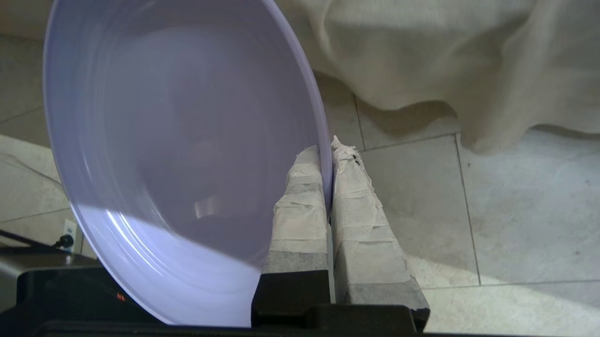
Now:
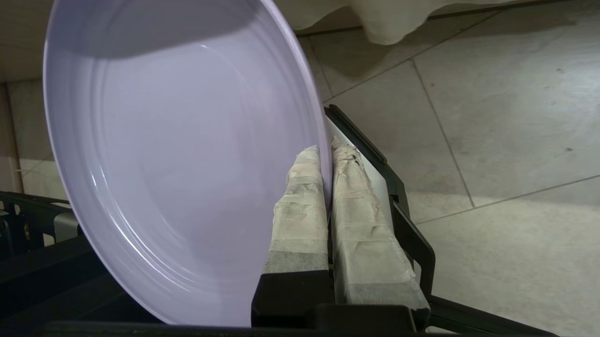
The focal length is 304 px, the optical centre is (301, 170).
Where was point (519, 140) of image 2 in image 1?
[536, 235]
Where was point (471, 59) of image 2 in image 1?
[511, 150]
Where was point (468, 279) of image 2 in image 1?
out of view
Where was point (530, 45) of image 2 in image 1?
[568, 153]
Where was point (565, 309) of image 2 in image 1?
out of view
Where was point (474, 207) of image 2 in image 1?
[480, 284]
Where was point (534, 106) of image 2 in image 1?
[557, 208]
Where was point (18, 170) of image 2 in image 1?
out of view
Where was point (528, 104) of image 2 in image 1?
[552, 205]
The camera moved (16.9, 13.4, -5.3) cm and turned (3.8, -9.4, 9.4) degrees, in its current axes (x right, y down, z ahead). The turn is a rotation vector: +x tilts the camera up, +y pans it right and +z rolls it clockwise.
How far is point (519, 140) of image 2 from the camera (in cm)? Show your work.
Same point in image 1: (536, 235)
Lens distortion: small
Corrected for the turn = (536, 235) rotated by (-3.8, 9.4, -9.4) degrees = (644, 218)
Parallax in x = 644 - 519 = 125 px
Pixels from centre = 644 - 301 = 343 px
Depth = (focal length * move right - pixels from centre * move ahead) / parallax = (304 * 16.9 - 343 * (-5.3)) / 125 = (5137.6 - (-1817.9)) / 125 = 6955.5 / 125 = 55.6 cm
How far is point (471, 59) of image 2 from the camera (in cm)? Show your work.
Same point in image 1: (511, 150)
Lens distortion: small
Corrected for the turn = (511, 150) rotated by (-3.8, 9.4, -9.4) degrees = (587, 126)
Parallax in x = 587 - 471 = 116 px
Pixels from centre = 587 - 301 = 286 px
Depth = (focal length * move right - pixels from centre * move ahead) / parallax = (304 * 16.9 - 286 * (-5.3)) / 116 = (5137.6 - (-1515.8)) / 116 = 6653.4 / 116 = 57.4 cm
